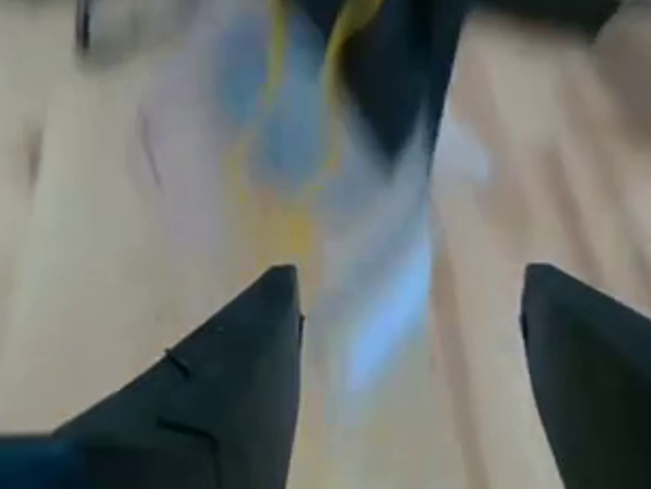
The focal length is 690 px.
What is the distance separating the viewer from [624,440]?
0.076 meters

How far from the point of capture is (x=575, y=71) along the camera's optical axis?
566 millimetres

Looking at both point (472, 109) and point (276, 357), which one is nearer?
point (276, 357)

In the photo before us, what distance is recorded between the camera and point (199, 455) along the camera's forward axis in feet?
0.194

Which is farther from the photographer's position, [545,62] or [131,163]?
[545,62]

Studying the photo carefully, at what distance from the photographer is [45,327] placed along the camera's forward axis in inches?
12.72

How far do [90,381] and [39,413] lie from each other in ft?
0.078

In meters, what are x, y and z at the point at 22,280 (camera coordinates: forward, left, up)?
(0.331, 0.140, -0.016)

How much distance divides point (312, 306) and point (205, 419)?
307 mm

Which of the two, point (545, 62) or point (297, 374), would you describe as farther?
point (545, 62)

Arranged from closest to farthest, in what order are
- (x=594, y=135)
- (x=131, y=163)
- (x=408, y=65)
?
(x=408, y=65), (x=131, y=163), (x=594, y=135)

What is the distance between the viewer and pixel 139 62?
1.392 feet

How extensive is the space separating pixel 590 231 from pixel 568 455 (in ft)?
1.329

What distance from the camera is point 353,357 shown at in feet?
1.188

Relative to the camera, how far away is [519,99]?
20.59 inches

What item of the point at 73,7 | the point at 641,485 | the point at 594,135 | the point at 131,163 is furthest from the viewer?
the point at 594,135

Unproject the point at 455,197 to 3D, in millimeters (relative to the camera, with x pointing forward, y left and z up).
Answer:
(445, -84, 31)

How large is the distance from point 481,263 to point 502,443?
10.9cm

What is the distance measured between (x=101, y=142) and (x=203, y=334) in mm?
330

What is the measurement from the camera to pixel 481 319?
400 millimetres

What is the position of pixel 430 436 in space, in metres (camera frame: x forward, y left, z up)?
(0.352, -0.053, -0.095)

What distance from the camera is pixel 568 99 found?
0.543 meters

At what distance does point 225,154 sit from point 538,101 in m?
0.263
